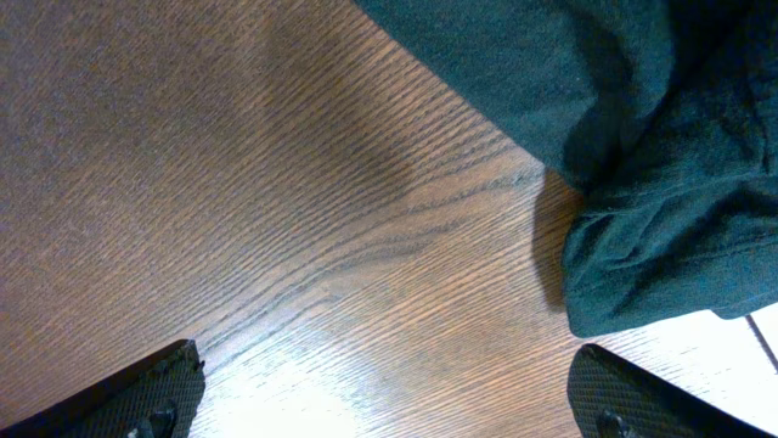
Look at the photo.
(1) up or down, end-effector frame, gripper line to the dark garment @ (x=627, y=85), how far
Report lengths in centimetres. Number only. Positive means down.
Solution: -5.9
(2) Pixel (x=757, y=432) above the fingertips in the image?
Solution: no
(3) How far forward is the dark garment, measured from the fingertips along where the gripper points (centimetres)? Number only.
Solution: 4.7
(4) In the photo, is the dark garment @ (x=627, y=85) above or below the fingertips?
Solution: above
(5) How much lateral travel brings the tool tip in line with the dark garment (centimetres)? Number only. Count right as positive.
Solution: +6.9
